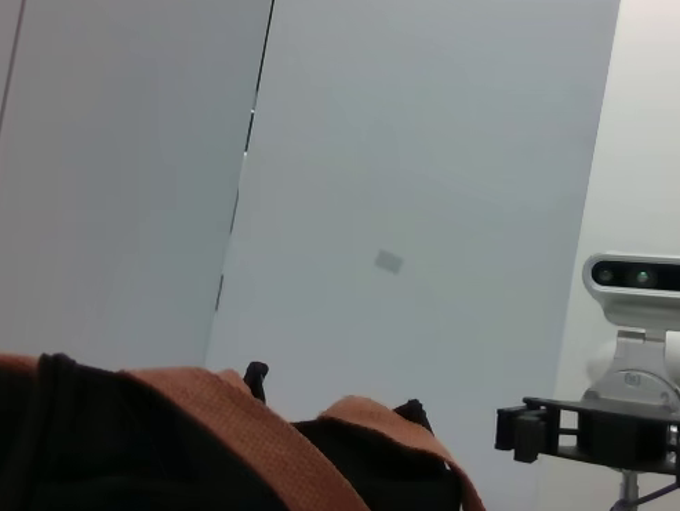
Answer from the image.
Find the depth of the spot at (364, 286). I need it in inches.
~39.6 inches
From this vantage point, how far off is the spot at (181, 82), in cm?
~89.2 centimeters
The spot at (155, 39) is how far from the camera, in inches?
~32.8 inches
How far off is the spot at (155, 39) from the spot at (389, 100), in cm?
~30.6 centimeters
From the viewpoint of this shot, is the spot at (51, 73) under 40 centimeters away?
No
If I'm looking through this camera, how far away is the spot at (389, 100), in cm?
~101.5 centimeters
